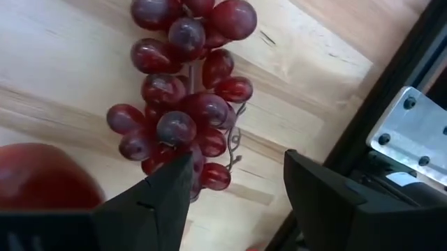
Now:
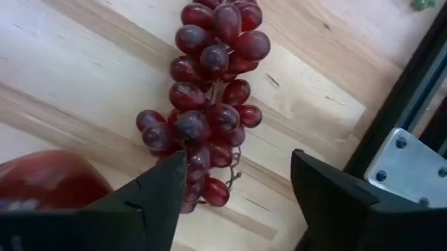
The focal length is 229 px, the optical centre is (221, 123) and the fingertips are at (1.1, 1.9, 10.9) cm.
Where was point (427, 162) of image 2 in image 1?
[435, 121]
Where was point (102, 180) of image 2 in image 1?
[81, 170]
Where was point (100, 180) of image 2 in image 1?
[79, 171]
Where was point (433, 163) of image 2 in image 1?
[441, 121]
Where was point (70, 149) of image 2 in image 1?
[37, 135]
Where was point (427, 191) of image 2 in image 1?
[431, 150]
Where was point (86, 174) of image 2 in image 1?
[64, 168]
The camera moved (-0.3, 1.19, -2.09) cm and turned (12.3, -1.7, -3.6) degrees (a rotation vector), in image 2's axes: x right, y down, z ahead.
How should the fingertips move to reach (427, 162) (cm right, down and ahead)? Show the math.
Same point in image 1: (435, 121)
Lens distortion: small
With the camera's turn undone = (435, 121) rotated by (-12.3, 1.7, 3.6) degrees = (453, 186)
Parallax in x = 453 - 427 = 26 px
Pixels from centre = 453 - 221 = 232 px
Depth = (focal length × move right - pixels from centre × move ahead) / parallax = (229 × (-0.3) - 232 × (-2.09)) / 26 = (-68.7 - (-484.88)) / 26 = 416.18 / 26 = 16.0 cm
Right of the camera ≈ 14.6 cm
Down from the camera ≈ 2.7 cm
From the fingertips = (right, down, depth) - fingertips = (14.6, 2.7, 16.0) - (1.1, 1.9, 10.9) = (13.5, 0.8, 5.1) cm
Between the fingers? no
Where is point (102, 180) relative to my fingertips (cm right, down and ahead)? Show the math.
Same point in image 1: (81, 170)
Lens distortion: small
With the camera's turn undone = (81, 170) rotated by (-12.3, 1.7, 3.6) degrees = (77, 214)
Parallax in y = 214 - 180 = 34 px
Pixels from centre = 214 - 123 = 91 px
Depth = (focal length × move down - pixels from centre × move ahead) / parallax = (229 × 1.19 - 91 × (-2.09)) / 34 = (272.51 - (-190.19)) / 34 = 462.7 / 34 = 13.6 cm
Right of the camera = (x - centre x) × depth / focal length = (102 - 221) × 13.6 / 229 = -7.1 cm
Down from the camera = (y - centre y) × depth / focal length = (180 - 123) × 13.6 / 229 = 3.4 cm
From the fingertips = (right, down, depth) - fingertips = (-7.1, 3.4, 13.6) - (1.1, 1.9, 10.9) = (-8.2, 1.5, 2.7) cm
Between the fingers? no
